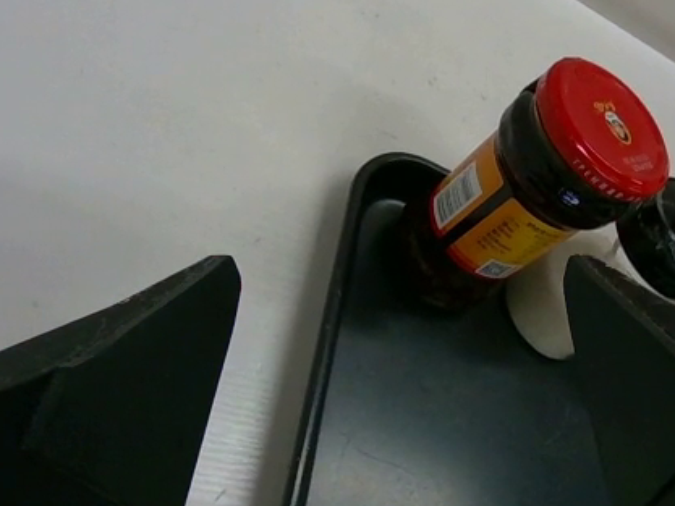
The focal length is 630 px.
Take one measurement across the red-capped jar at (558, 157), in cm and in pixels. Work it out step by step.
True span ≈ 13.3 cm
Edges: (403, 259), (643, 103)
Apparent span = √((643 − 403)² + (259 − 103)²) = 286 px
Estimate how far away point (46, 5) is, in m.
0.299
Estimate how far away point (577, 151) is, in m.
0.233
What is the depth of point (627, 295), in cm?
11.1
